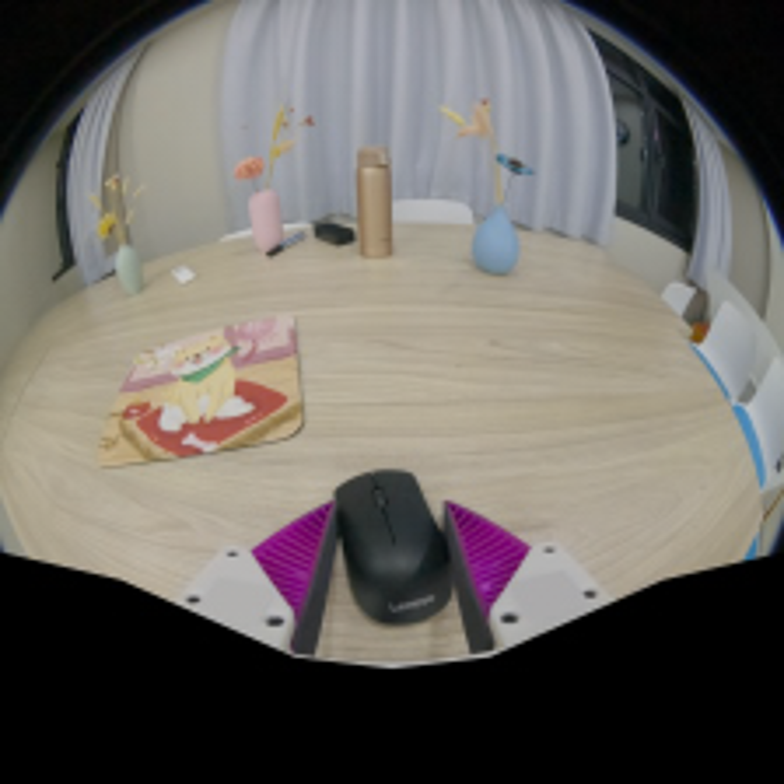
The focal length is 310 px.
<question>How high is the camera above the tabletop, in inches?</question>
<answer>7.9 in.</answer>
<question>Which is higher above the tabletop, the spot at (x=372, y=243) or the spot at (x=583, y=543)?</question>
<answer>The spot at (x=372, y=243).</answer>
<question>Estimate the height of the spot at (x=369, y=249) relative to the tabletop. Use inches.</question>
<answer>0.7 in.</answer>
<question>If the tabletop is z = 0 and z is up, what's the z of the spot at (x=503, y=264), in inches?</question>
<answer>1.2 in.</answer>
